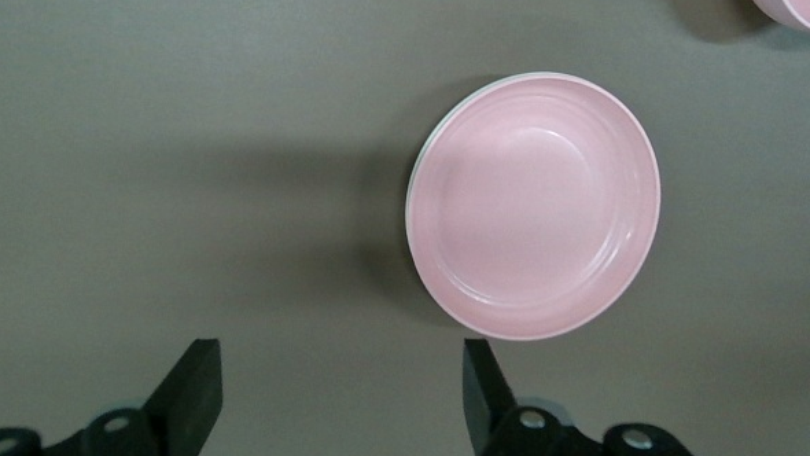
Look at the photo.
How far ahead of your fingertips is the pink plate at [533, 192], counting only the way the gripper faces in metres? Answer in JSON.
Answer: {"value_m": 0.244}
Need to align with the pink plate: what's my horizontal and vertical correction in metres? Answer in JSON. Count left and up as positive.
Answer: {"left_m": -0.131, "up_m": 0.014}
